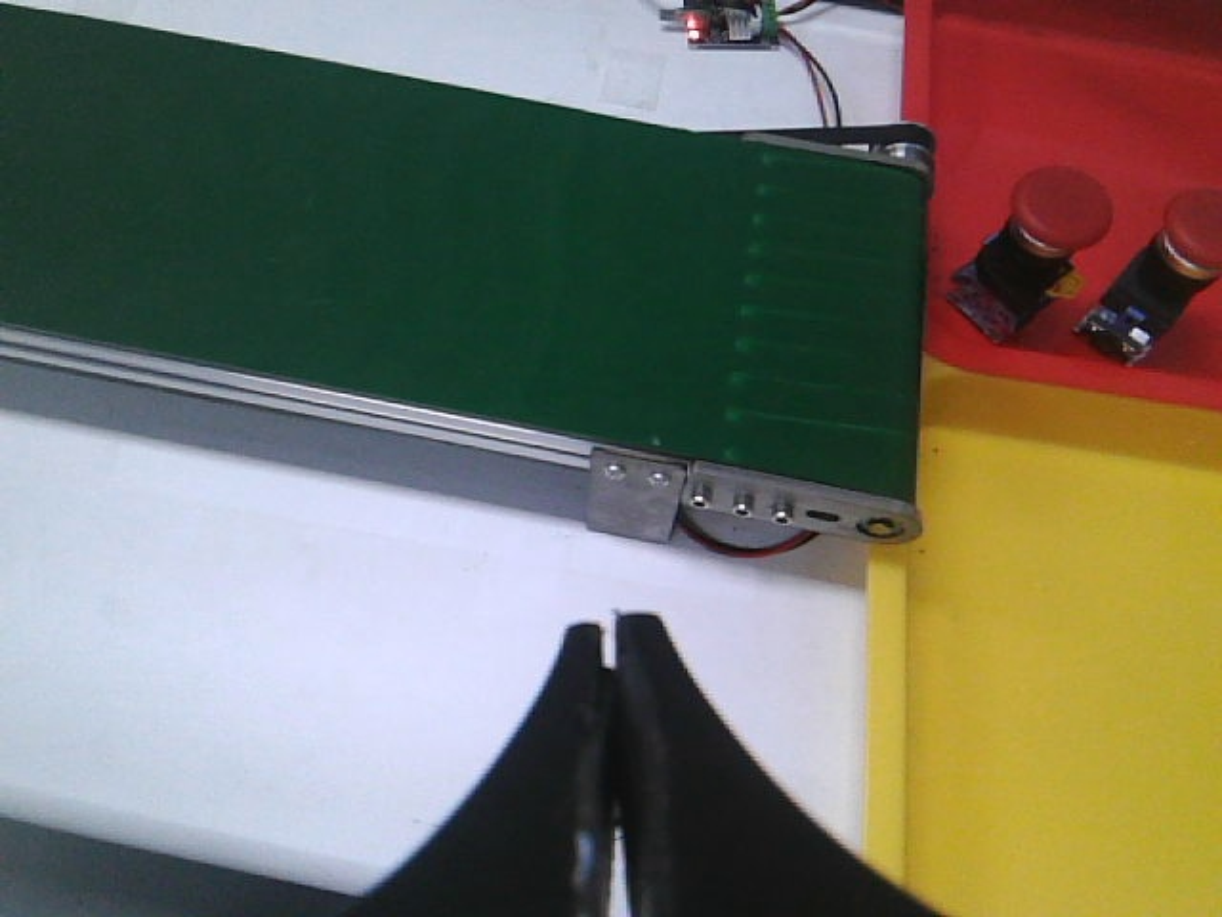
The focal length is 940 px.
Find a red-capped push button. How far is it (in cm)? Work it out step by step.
Location: (1058, 205)
Edge pixels: (1017, 185), (1105, 230)
Apparent size = sqrt((1105 - 1017)**2 + (230 - 185)**2) = 99 px
Physical size ~ 3.6 cm
Distance = focal length * physical size / apparent size = 940 * 3.6 / 99 = 34.2 cm
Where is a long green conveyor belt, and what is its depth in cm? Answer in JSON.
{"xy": [298, 234], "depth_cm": 35.1}
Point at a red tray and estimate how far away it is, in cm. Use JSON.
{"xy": [1100, 86], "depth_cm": 50.1}
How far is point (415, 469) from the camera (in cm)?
38.7
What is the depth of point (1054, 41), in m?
0.51
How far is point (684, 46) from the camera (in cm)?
50.8
